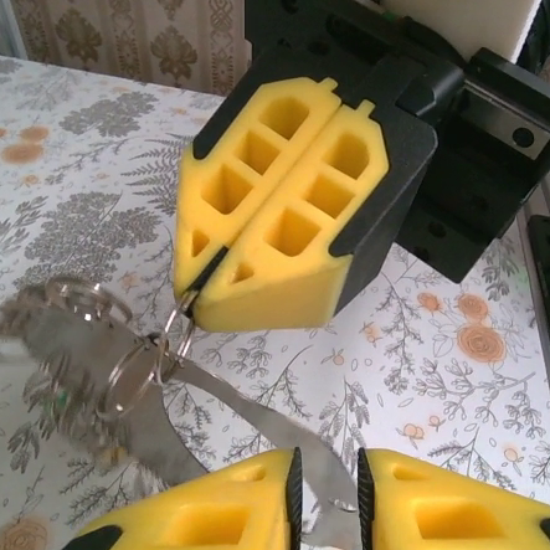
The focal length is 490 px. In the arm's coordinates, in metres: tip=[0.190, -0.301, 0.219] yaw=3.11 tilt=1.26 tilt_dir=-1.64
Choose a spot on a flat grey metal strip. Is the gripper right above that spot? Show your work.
Flat grey metal strip: pixel (258, 416)
Going straight down, the gripper lands: below the image
Gap right in the image ≈ -0.028 m
Gap up in the image ≈ 0.133 m
Image right, in the arm's axes = (cos(yaw), sin(yaw)) = (cos(3.11), sin(3.11)) = (-1.000, 0.032)
Image up, in the arm's axes = (-sin(yaw), cos(yaw)) = (-0.032, -1.000)
Move = gap right × image right + gap up × image up = -0.028 × (-1.000, 0.032) + 0.133 × (-0.032, -1.000) = (0.024, -0.134) m
Target = tip + move = (0.190, -0.301) + (0.024, -0.134) = (0.214, -0.435) m
Distance to move = √(0.024² + (-0.134)²) = 0.136 m
Lined up (within 0.02 m)? 0.136 ≥ 0.02, so no
